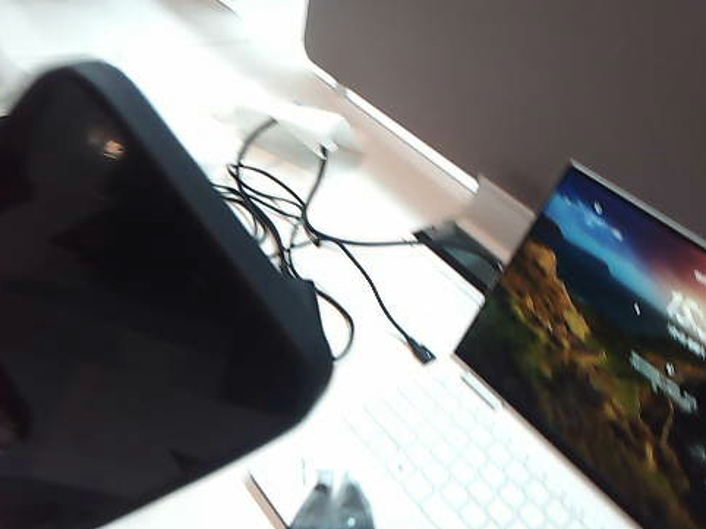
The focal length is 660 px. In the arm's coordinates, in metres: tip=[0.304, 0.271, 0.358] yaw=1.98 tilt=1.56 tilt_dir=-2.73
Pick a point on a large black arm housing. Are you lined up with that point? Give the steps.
Large black arm housing: pixel (109, 324)
Going straight down, the gripper lands: below the picture
Error right in the picture ≈ -0.049 m
Error up in the picture ≈ 0.044 m
Picture right, in the arm's axes = (cos(yaw), sin(yaw)) = (cos(1.98), sin(1.98)) = (-0.398, 0.917)
Picture up, in the arm's axes = (-sin(yaw), cos(yaw)) = (-0.917, -0.398)
Move = error right * picture right + error up * picture up = -0.049 * (-0.398, 0.917) + 0.044 * (-0.917, -0.398) = (-0.021, -0.062) m
Goal = tip + move = (0.304, 0.271) + (-0.021, -0.062) = (0.283, 0.209) m
Distance to move = sqrt((-0.021)^2 + (-0.062)^2) = 0.065 m
Lined up (within 0.02 m)? 0.065 >= 0.02, so no
